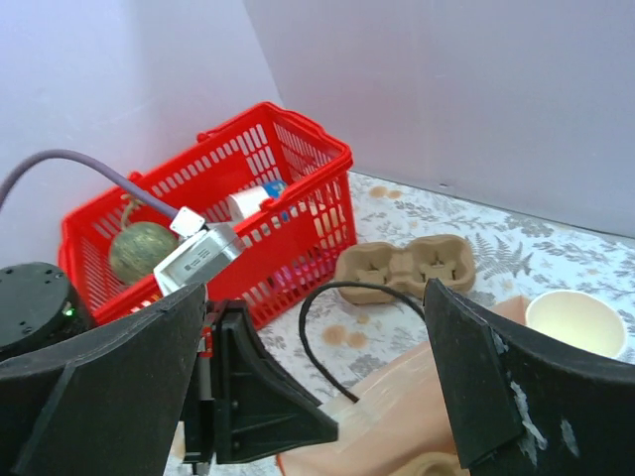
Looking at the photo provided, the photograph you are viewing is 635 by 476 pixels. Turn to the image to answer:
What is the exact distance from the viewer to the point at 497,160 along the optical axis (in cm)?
67.8

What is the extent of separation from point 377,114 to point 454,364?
0.739m

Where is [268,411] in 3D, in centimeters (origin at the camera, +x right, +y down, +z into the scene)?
(-3.4, 11.6, 26.7)

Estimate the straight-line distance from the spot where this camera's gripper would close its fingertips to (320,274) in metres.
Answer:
0.546

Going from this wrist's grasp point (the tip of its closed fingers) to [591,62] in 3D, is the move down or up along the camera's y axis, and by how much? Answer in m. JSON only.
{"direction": "up", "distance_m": 0.247}

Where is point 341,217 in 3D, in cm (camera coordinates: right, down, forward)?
(4.0, -4.1, 64.6)

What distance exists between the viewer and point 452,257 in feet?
2.049

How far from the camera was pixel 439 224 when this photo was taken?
29.10 inches

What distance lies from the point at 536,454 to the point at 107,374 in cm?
8.7

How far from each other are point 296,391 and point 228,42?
765mm

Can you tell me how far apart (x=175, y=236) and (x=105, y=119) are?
0.242 m

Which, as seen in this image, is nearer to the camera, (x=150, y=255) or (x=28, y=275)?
(x=28, y=275)

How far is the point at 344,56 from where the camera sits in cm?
73.9

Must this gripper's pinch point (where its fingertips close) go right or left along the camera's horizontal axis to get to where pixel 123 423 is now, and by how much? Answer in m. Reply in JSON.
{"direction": "left", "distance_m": 0.043}

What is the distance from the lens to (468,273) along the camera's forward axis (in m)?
0.567

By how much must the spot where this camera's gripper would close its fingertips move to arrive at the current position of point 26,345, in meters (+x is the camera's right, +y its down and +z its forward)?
(-0.140, 0.031, 0.037)

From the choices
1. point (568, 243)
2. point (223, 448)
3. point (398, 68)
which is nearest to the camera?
point (223, 448)

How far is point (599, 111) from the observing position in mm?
522

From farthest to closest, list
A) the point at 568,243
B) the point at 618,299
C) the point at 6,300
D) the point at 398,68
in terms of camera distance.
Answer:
the point at 398,68 → the point at 568,243 → the point at 618,299 → the point at 6,300

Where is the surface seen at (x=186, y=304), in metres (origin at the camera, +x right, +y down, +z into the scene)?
(-0.043, 0.020, 0.127)

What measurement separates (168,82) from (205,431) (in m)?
0.692

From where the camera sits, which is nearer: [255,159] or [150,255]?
[150,255]

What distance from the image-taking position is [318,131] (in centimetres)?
62.0

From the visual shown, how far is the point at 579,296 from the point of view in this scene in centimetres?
41.7

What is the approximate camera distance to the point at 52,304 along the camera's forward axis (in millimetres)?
198

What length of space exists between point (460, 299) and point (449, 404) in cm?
3.3

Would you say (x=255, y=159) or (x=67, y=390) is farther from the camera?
(x=255, y=159)
